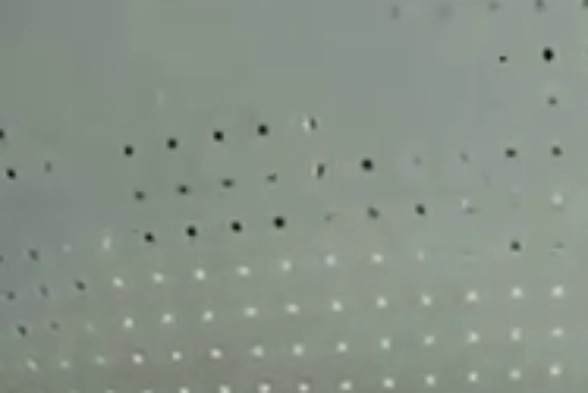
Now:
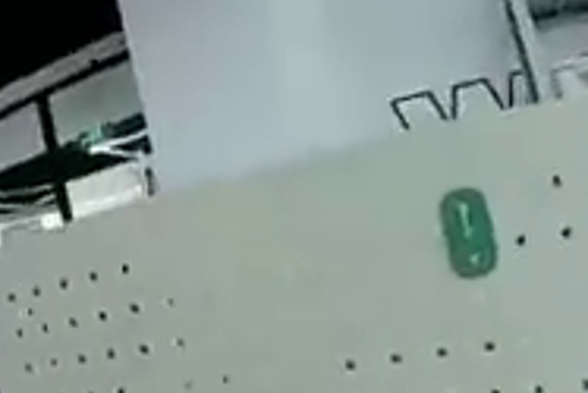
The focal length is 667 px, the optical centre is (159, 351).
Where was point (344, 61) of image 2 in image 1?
out of view
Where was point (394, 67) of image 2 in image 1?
out of view
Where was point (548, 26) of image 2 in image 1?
out of view
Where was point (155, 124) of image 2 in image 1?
out of view
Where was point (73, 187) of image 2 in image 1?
out of view
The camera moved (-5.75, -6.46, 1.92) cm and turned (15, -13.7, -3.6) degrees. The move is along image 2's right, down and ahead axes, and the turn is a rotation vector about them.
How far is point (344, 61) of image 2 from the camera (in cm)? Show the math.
Same point in image 1: out of view, so can't triangulate
Estimated depth ~ 257.8 cm
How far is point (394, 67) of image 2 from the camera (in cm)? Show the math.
Same point in image 1: out of view, so can't triangulate
Estimated depth ~ 247.7 cm
